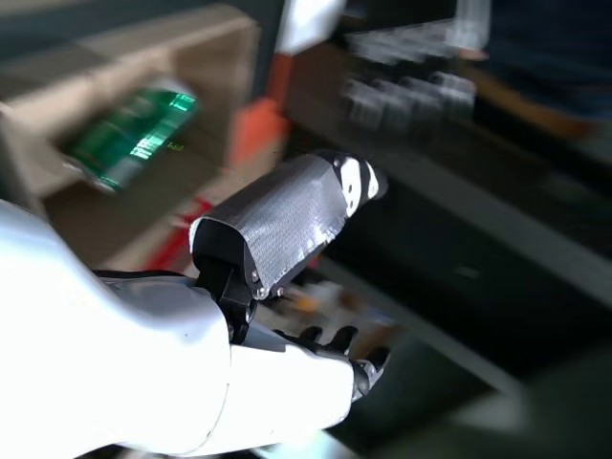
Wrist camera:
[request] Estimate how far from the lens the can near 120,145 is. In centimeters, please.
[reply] roughly 33.6 cm
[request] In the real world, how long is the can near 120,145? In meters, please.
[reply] roughly 0.125 m
